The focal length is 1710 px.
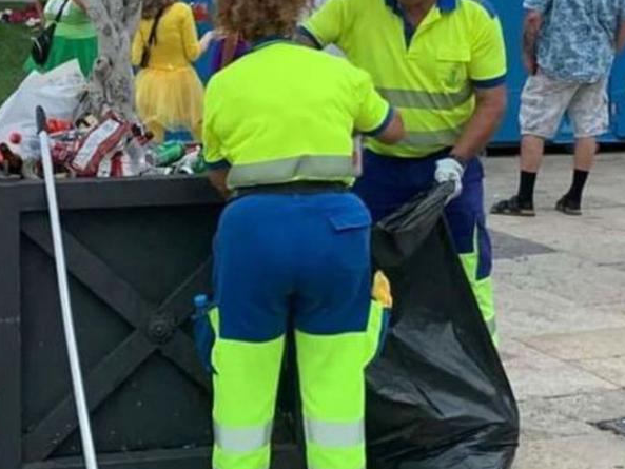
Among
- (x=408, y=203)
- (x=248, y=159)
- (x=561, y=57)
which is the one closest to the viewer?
(x=248, y=159)

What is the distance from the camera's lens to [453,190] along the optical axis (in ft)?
17.9

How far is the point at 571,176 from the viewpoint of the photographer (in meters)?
12.0

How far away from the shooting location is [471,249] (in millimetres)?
5789

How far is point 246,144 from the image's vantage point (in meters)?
4.71

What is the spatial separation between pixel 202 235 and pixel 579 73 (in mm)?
5562

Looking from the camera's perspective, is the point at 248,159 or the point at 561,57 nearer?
the point at 248,159

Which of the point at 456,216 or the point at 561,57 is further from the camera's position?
the point at 561,57

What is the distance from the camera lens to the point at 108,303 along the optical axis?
5.23 metres

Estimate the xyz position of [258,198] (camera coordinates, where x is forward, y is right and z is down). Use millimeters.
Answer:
(4697, -148, -98)

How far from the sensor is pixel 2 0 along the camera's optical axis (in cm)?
2824

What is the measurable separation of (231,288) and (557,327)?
129 inches

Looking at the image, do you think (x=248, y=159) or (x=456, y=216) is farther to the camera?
(x=456, y=216)

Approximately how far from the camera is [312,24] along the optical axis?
18.6 ft

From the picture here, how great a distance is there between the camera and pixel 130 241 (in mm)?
5255

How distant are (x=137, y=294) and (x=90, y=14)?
17.0ft

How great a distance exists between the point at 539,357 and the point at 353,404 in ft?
8.12

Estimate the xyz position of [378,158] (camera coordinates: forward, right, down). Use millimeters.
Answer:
(5833, 227, -259)

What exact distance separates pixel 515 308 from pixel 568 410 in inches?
66.4

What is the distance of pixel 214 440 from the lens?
5174 mm

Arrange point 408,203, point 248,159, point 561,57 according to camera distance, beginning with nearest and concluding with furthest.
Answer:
point 248,159, point 408,203, point 561,57

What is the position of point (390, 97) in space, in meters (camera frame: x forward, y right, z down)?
(5.74, 0.26, -0.46)

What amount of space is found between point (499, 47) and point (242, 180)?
1374mm
